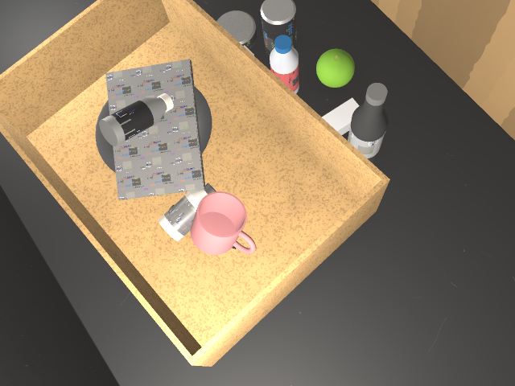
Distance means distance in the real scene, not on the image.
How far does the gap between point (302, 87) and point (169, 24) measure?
32.2 centimetres

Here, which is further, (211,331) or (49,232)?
(49,232)

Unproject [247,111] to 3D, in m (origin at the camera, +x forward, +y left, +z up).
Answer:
(1.057, 0.020, 0.162)

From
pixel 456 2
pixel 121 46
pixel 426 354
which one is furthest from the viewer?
pixel 121 46

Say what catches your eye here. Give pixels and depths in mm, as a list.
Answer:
- can (278, 22): 978 mm

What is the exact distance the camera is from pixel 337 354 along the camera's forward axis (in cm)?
90.0

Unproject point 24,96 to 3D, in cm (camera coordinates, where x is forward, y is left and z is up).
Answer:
(99.9, 43.6, 18.1)

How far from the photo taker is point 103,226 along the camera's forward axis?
100.6cm

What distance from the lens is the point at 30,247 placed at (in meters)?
1.439

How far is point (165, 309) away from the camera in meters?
0.892

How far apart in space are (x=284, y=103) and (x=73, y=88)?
17.69 inches

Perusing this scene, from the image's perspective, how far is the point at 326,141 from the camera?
89.3cm

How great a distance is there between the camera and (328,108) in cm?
104.8

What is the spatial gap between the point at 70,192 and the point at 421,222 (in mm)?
649

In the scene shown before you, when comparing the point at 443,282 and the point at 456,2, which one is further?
the point at 456,2

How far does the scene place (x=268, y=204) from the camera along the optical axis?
0.992 metres

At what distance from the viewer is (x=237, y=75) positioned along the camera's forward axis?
3.360 feet

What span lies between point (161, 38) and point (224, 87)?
0.184 m
